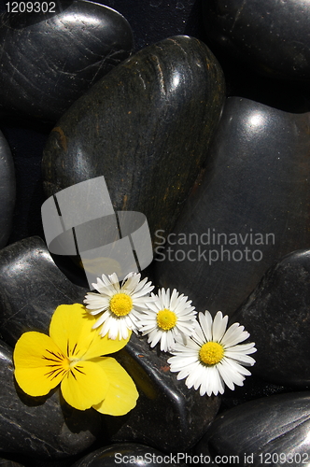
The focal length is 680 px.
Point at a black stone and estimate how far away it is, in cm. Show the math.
Pixel: (141, 130)
Endpoints: (49, 195), (212, 55)
Size in pixels = √((212 − 49)² + (195 − 55)²) = 215 px
Real size ≈ 6.8 cm
Depth = focal length × real size / size in pixels = 680 × 6.8 / 215 = 21.5 cm
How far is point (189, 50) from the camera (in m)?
0.216
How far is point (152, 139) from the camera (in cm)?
21.4
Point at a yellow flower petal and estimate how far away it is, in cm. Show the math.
Pixel: (80, 333)
Endpoints: (52, 316), (112, 352)
Size in pixels = √((112 − 52)² + (352 − 316)²) = 70 px
Real size ≈ 2.2 cm
Depth = focal length × real size / size in pixels = 680 × 2.2 / 70 = 21.4 cm
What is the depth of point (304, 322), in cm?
21.6
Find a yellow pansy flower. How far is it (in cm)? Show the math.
Pixel: (75, 363)
Endpoints: (22, 334), (136, 399)
Size in pixels = √((136 − 22)² + (399 − 334)²) = 131 px
Real size ≈ 4.2 cm
Depth = focal length × real size / size in pixels = 680 × 4.2 / 131 = 21.8 cm
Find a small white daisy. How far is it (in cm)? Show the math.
Pixel: (213, 356)
Endpoints: (177, 378), (244, 330)
Size in pixels = √((244 − 177)² + (378 − 330)²) = 82 px
Real size ≈ 2.6 cm
Depth = focal length × real size / size in pixels = 680 × 2.6 / 82 = 21.6 cm
